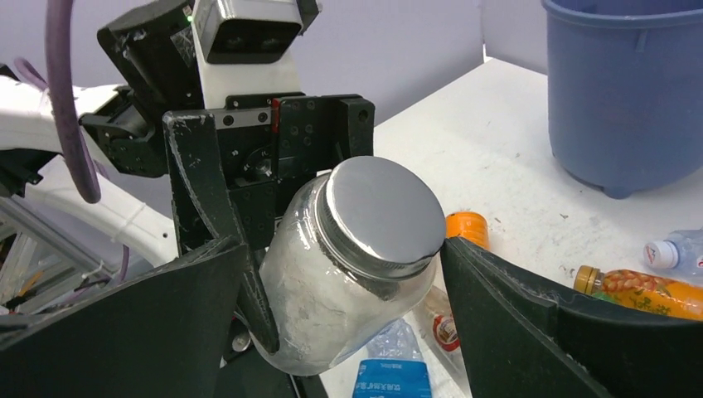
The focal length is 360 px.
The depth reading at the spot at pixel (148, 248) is 47 cm.
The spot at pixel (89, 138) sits 30 cm from the camera.
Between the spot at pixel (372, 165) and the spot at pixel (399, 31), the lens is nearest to the spot at pixel (372, 165).
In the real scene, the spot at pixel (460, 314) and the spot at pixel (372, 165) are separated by 7 cm, point to point.
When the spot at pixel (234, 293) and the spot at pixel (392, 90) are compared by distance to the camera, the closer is the spot at pixel (234, 293).
